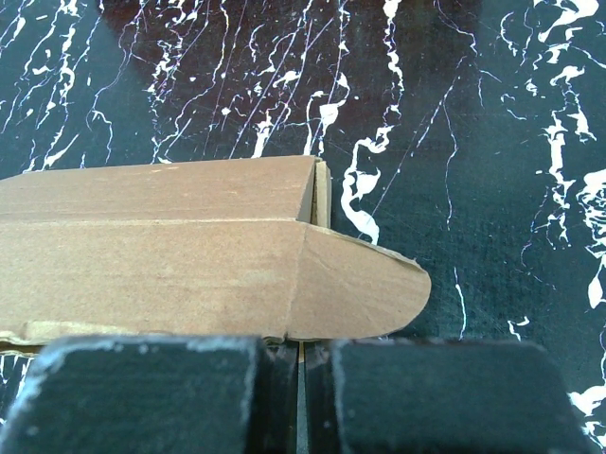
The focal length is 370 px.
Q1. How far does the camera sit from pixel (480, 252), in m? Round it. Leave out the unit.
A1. 0.21

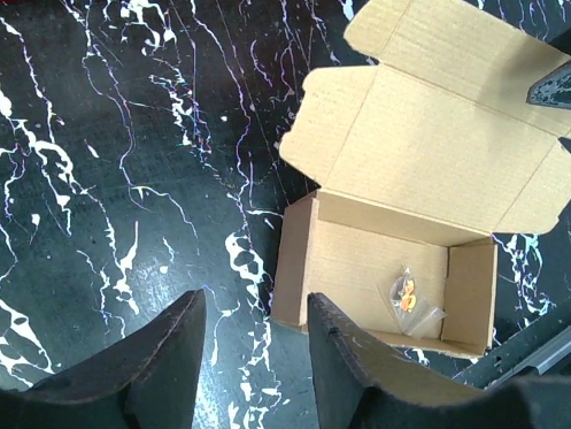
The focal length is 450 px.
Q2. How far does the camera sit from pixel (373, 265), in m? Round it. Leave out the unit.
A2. 0.40

